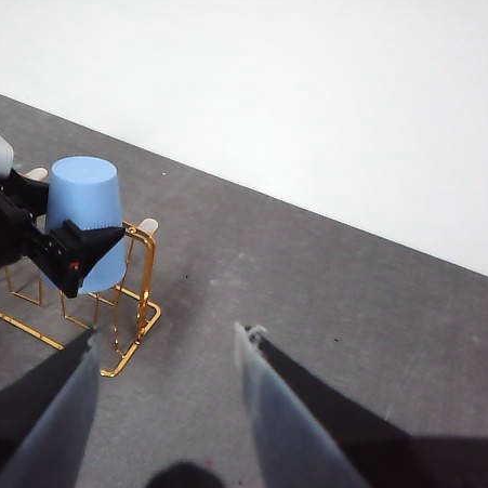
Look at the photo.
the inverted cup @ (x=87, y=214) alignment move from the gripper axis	6.8 cm to the left, 3.9 cm down.
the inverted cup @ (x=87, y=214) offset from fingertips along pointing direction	23.6 cm.
